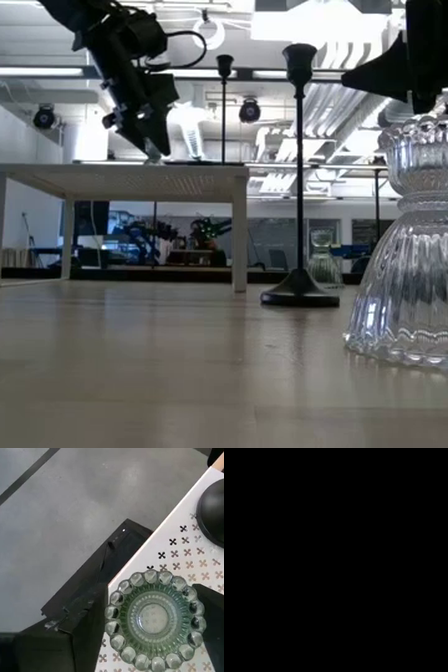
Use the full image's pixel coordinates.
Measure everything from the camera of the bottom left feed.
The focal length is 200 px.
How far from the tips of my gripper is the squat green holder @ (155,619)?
approximately 0.022 m
